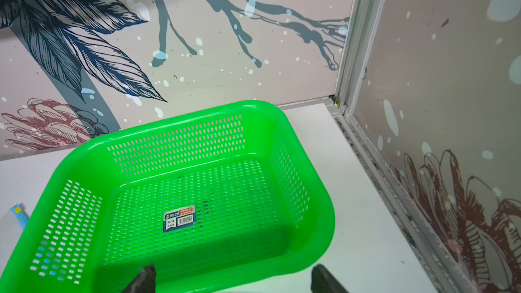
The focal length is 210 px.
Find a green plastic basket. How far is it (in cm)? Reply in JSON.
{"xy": [223, 161], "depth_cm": 41.2}
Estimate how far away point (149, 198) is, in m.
0.386
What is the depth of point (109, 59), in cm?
44.5
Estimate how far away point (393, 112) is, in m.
0.369
